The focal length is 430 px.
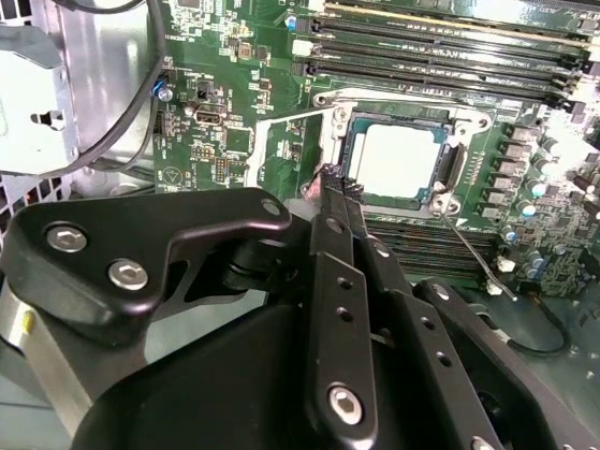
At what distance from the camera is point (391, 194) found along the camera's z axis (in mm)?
259

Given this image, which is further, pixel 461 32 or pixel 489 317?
pixel 489 317

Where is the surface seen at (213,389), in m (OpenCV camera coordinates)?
(-0.013, 0.025, 0.065)

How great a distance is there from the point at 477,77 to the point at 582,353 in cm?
18.0

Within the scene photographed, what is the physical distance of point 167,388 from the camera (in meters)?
0.06

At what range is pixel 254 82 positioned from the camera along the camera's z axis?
0.23 m

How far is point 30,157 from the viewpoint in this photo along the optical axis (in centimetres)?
17.2

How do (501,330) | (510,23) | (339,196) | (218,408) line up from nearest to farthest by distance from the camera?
(218,408) → (339,196) → (510,23) → (501,330)

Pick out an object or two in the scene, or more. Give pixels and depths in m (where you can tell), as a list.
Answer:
- green motherboard (247,38): 0.224 m
- cpu (399,160): 0.247 m
- thin wire lever (476,255)
- socket (449,163): 0.256 m

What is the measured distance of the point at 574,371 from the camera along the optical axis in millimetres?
251

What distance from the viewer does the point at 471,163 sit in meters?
0.26

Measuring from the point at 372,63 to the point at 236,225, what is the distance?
16.1 cm

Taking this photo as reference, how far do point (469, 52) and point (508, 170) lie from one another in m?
0.07

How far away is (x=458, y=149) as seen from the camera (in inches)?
9.89

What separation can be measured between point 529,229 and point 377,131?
0.13m

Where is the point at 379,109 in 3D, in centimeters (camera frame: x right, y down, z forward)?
(4.5, -6.5, 24.0)

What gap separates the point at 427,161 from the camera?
247 mm

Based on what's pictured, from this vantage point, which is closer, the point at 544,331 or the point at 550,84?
the point at 550,84
